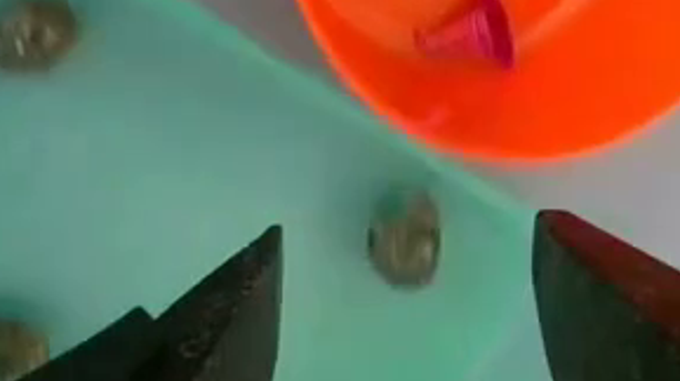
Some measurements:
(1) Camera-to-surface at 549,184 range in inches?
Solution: 8.9 inches
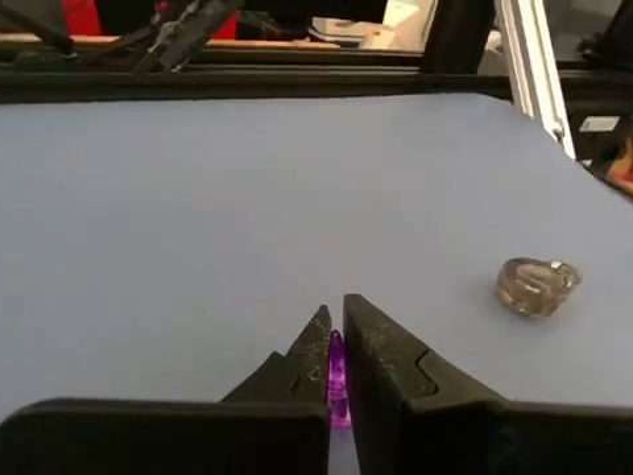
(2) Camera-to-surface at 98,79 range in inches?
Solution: 9.1 inches
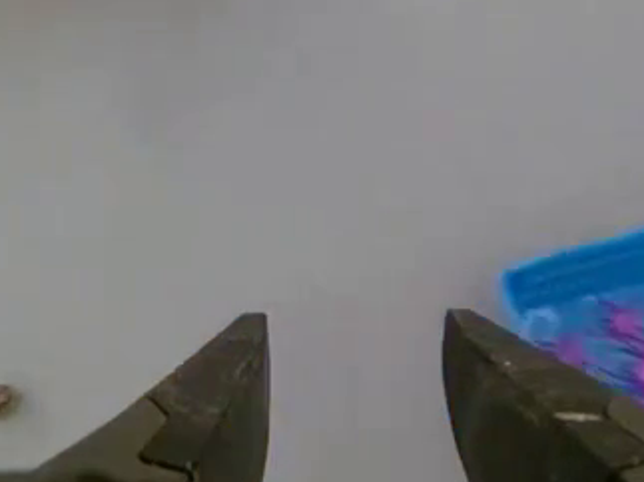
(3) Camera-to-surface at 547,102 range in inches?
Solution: 14.5 inches
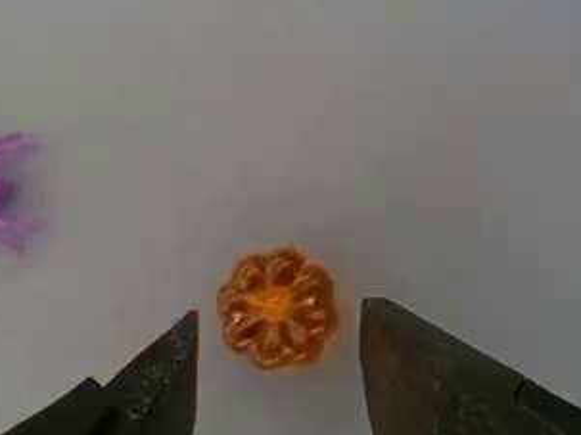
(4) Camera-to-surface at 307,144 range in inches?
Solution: 5.1 inches
